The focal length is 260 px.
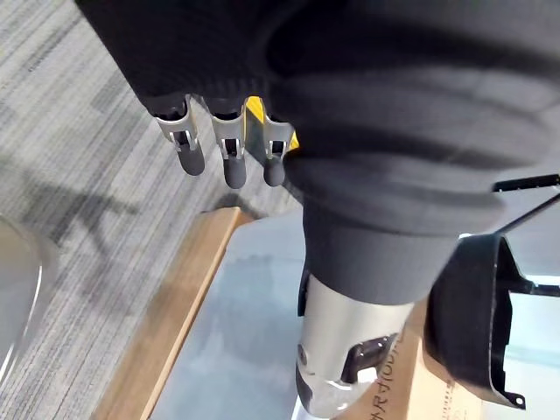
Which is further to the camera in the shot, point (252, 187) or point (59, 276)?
point (252, 187)

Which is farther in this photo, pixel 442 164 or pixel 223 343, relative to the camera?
pixel 223 343

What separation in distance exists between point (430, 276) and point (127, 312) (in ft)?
2.046

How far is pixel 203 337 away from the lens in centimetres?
45.4

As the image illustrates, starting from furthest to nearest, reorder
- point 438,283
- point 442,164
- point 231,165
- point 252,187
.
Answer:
point 252,187, point 438,283, point 231,165, point 442,164

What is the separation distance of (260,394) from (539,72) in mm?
348

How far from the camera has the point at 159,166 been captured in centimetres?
61.6

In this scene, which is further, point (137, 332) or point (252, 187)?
point (252, 187)

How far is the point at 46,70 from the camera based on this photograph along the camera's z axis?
0.493 metres

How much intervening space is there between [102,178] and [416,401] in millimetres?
623

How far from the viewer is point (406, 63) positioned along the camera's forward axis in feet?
0.163

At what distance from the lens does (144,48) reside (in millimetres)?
74

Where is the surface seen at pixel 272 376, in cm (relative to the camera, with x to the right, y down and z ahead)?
(-1.6, 18.0, 30.2)

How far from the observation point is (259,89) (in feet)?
0.256

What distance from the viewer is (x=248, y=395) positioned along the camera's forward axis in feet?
1.032

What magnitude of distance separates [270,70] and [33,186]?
0.604 metres

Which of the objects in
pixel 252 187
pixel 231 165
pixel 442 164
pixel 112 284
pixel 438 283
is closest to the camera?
pixel 442 164

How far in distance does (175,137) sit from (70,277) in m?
0.514

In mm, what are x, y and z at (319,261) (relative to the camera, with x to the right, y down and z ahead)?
(11, 15, 90)

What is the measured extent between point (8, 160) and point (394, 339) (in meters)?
0.642

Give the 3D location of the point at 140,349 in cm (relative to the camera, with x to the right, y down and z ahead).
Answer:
(-30.9, 27.7, 56.0)

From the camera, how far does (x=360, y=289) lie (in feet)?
0.280

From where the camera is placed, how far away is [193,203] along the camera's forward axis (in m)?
0.662
